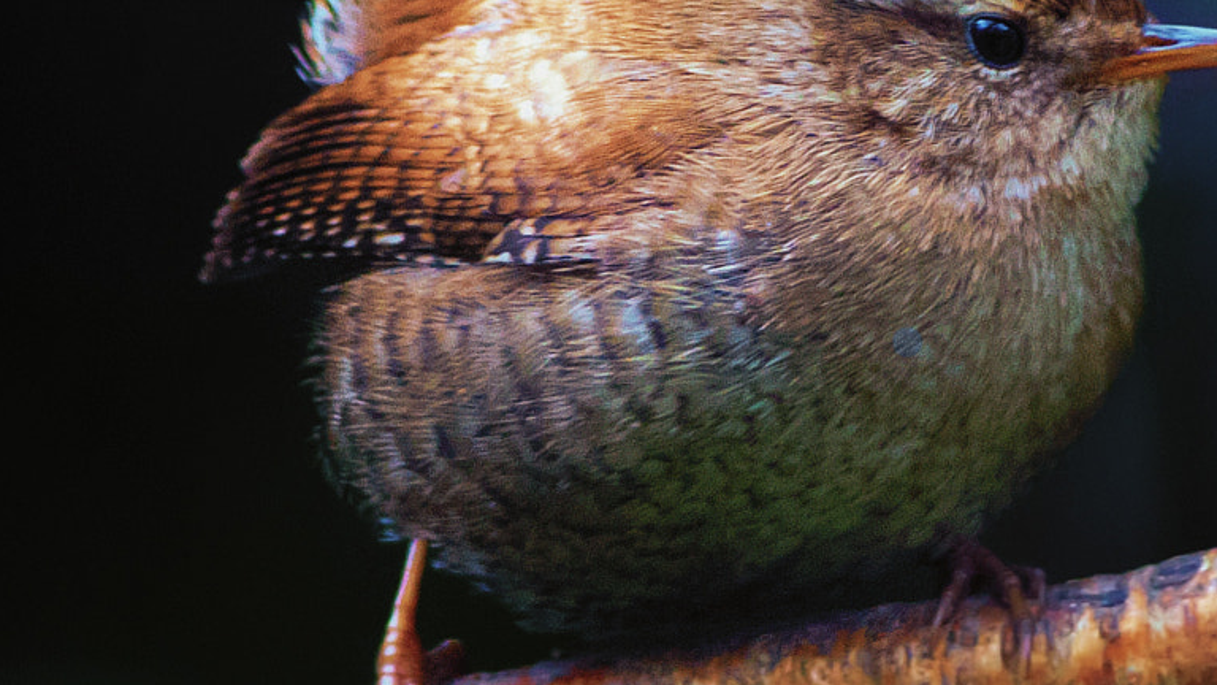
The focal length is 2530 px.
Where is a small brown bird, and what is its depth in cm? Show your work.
Pixel: (693, 218)
Endpoints: (293, 111), (1122, 344)
Span in the image = √((1122 − 293)² + (344 − 111)²) = 861 px
Physical span ≈ 6.4 cm
Distance = focal length × physical span ÷ span in the image = 2530 × 6.4 ÷ 861 = 18.8 cm
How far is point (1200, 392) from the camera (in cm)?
23.2
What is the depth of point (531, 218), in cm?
18.3
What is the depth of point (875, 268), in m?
0.179
